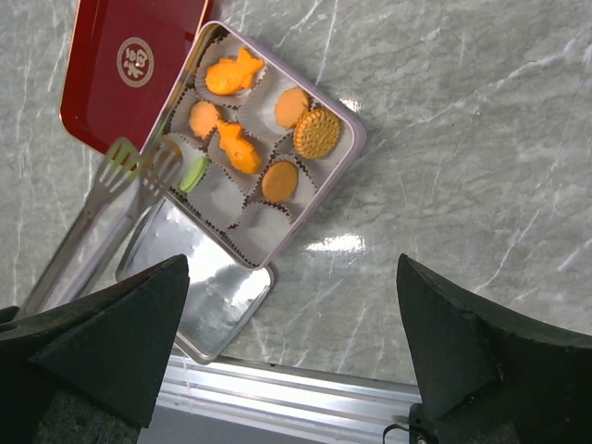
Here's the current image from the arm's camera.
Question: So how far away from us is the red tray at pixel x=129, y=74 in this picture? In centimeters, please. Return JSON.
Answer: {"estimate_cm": 43.8}

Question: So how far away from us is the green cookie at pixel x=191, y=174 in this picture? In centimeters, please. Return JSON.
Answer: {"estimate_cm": 40.4}

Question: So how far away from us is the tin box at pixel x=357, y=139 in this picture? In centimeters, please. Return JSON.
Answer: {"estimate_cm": 32.2}

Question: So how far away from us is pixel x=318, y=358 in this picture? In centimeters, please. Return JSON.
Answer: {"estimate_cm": 43.3}

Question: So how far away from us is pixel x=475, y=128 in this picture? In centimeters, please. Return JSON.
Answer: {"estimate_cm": 32.6}

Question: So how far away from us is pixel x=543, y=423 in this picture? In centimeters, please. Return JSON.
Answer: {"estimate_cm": 6.1}

